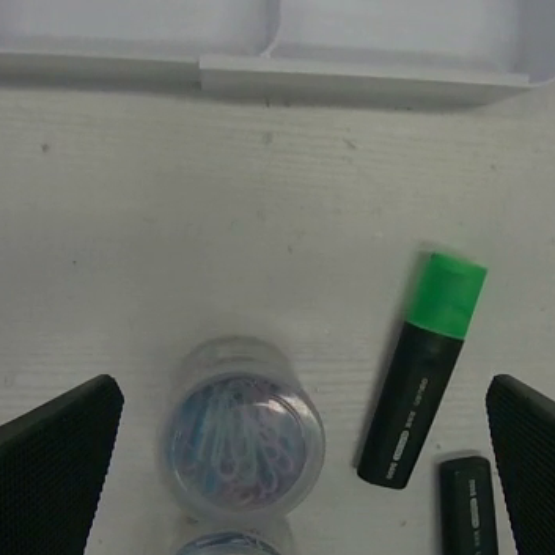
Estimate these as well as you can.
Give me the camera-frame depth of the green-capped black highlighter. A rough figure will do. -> roughly 25 cm
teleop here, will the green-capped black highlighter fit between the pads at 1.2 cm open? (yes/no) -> no
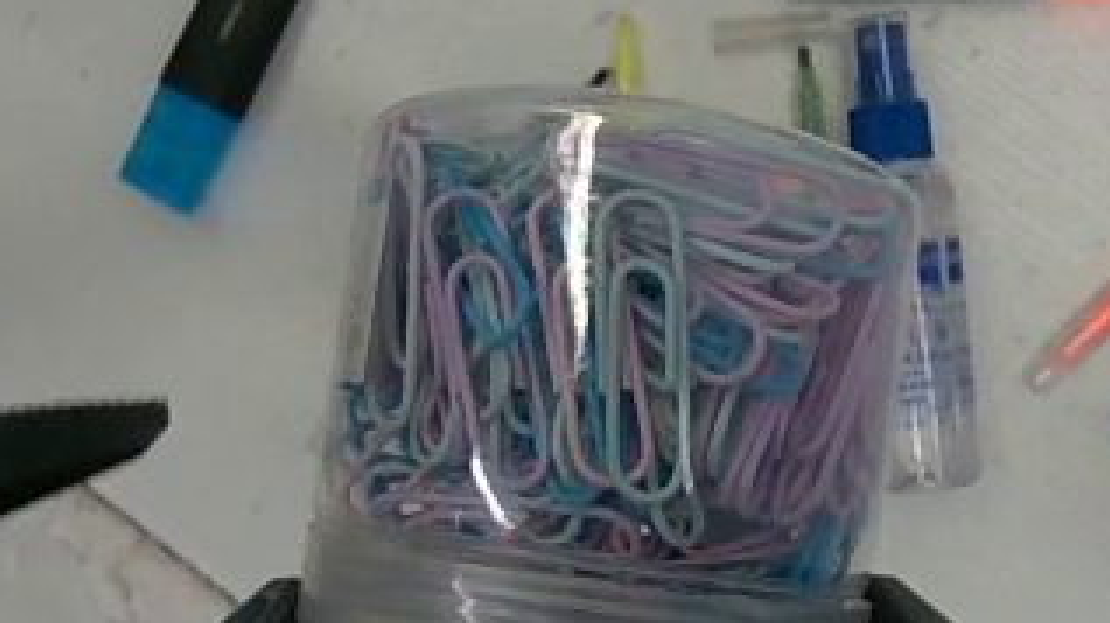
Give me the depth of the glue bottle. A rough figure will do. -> roughly 37 cm
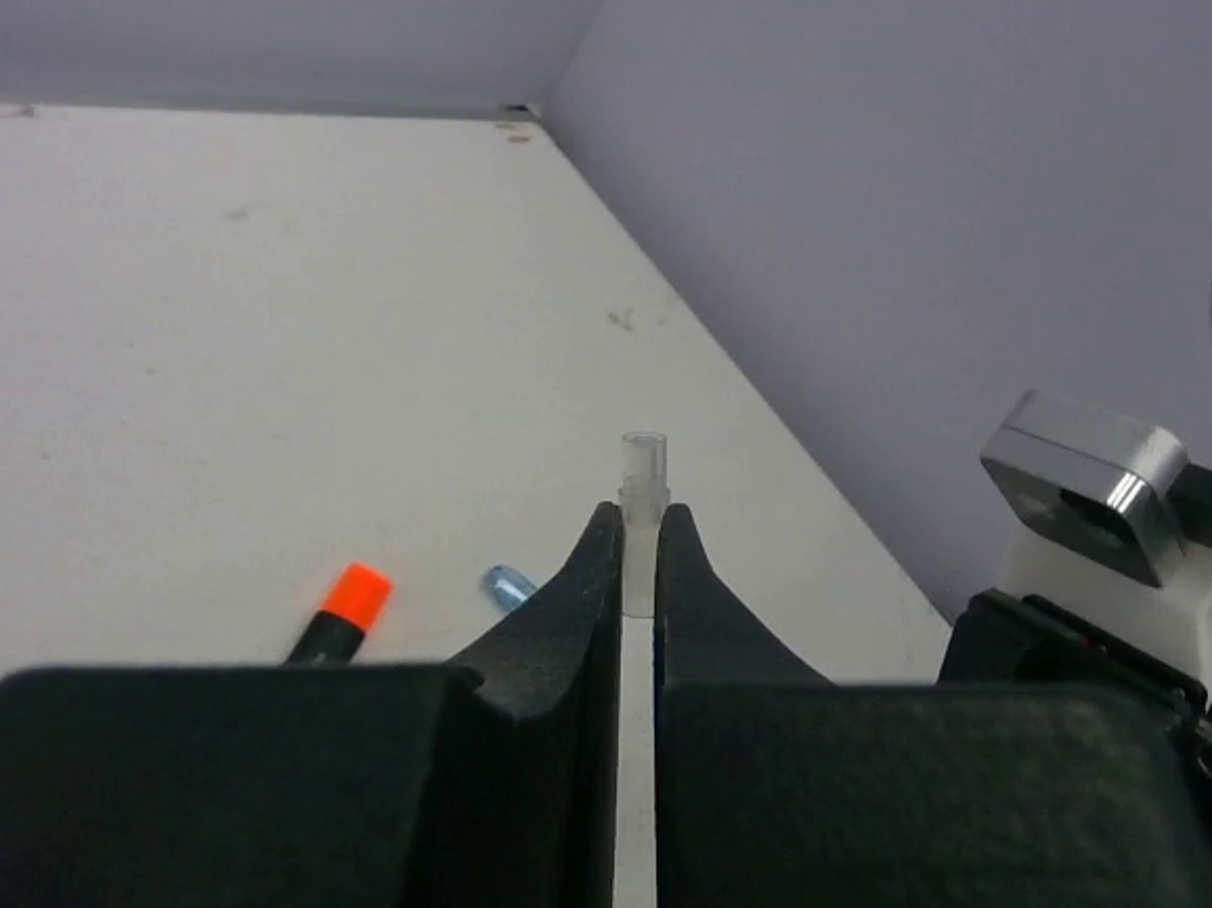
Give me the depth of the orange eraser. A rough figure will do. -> roughly 42 cm
